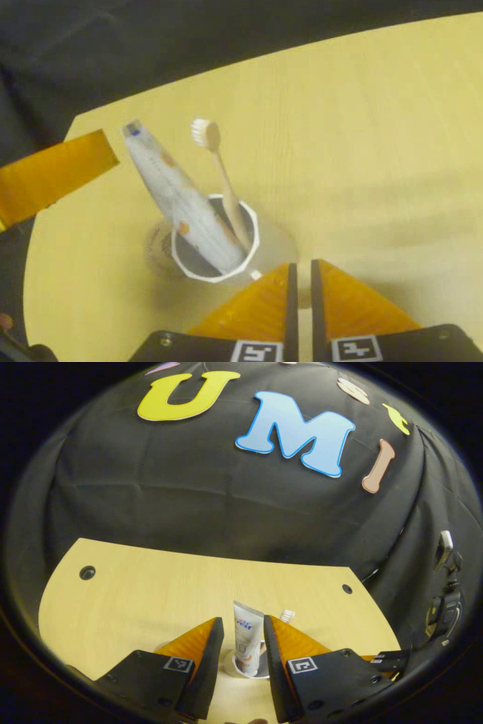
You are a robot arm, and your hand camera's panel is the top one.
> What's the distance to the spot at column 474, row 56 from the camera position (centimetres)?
about 30.3 cm
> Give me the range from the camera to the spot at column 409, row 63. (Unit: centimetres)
about 34.8 cm
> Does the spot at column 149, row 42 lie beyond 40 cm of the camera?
yes
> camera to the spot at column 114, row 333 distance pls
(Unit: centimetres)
about 31.7 cm
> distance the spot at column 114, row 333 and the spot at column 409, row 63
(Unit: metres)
about 0.567 m
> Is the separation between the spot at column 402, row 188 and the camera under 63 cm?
yes
